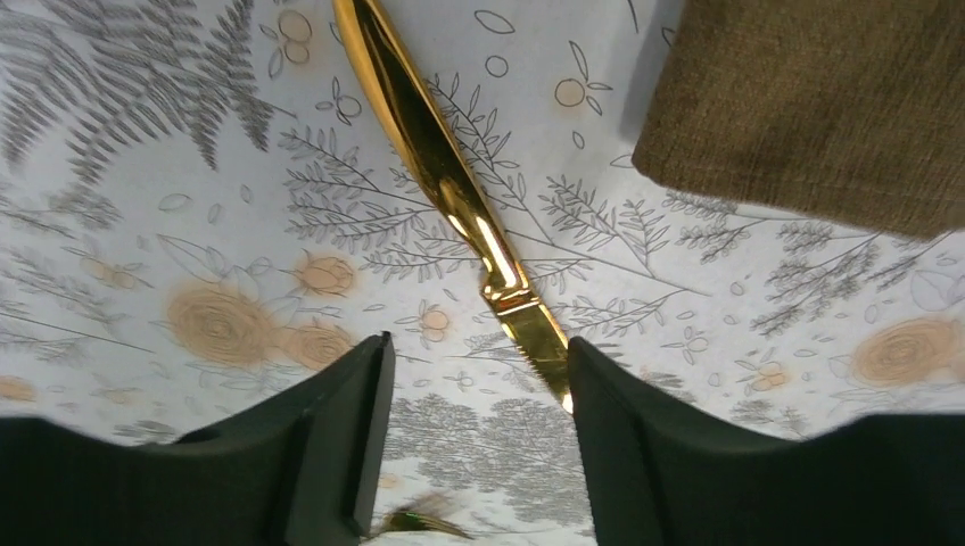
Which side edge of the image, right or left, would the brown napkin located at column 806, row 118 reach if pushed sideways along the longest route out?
left
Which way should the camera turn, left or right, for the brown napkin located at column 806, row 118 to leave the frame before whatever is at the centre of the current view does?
left
